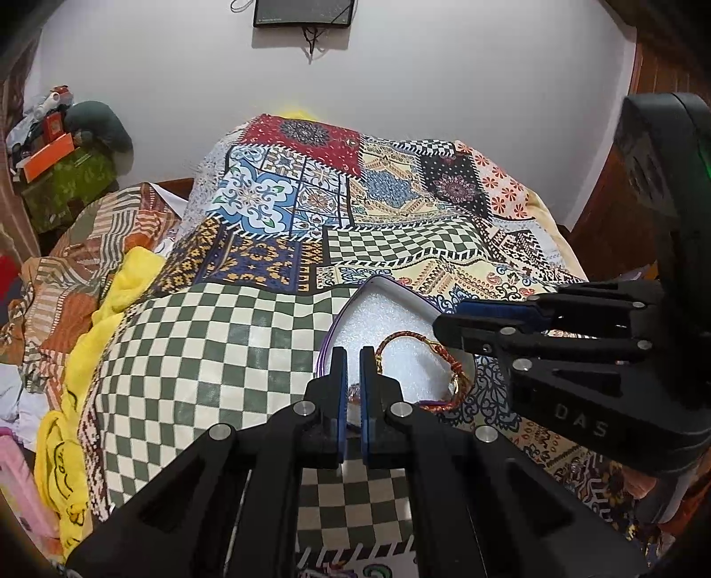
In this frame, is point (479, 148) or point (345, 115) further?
point (479, 148)

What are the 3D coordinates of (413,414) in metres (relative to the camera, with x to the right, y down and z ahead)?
(0.017, 0.039, 0.075)

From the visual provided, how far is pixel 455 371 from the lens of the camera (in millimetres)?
157

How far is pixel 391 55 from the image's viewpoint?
875 mm

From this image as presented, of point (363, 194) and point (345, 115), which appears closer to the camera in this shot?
point (363, 194)

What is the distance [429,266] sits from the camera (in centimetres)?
25.7

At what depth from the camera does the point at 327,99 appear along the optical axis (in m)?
1.02

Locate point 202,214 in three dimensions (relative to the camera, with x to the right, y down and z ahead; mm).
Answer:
(-191, -89, 294)

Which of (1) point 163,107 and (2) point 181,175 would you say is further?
(2) point 181,175

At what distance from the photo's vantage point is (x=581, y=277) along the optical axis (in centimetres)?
41.7

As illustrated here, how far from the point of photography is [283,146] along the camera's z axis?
0.41 m

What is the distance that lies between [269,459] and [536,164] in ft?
6.28

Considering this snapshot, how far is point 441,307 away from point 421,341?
52 mm

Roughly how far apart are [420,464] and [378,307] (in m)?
0.13

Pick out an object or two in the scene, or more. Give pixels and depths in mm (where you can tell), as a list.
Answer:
- red-and-gold braided bracelet (444,355)
- wooden door (619,215)
- patchwork bedspread (377,213): 424 mm
- cluttered green box (66,178)

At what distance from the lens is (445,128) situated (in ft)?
3.85

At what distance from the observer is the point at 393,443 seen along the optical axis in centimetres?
6.8

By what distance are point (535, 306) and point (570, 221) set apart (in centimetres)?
229.8
